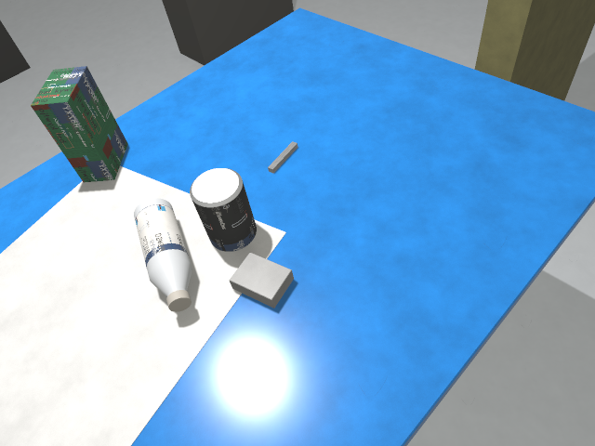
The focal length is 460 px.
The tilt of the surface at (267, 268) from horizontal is 0°.
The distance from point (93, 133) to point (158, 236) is 10 inches.
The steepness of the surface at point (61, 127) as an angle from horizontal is 90°.
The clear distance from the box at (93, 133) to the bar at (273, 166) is 11 inches.
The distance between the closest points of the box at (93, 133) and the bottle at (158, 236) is 6 inches.
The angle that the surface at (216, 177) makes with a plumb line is 90°.
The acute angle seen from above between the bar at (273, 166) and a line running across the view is 56°.
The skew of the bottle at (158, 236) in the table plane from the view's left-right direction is 67°.
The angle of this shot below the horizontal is 50°.
